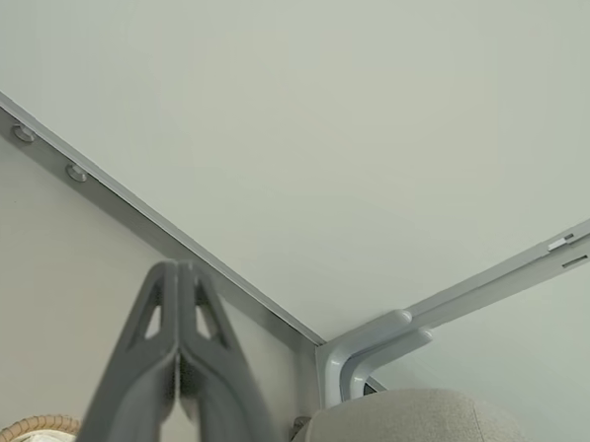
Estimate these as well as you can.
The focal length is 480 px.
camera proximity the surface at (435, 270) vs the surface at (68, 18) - The surface at (68, 18).
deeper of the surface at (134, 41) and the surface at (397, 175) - The surface at (397, 175).
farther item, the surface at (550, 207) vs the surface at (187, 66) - The surface at (550, 207).
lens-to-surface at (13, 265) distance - 23 inches.
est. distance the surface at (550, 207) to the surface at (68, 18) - 29 inches.
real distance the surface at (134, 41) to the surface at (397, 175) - 16 inches.
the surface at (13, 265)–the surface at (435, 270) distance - 27 inches.
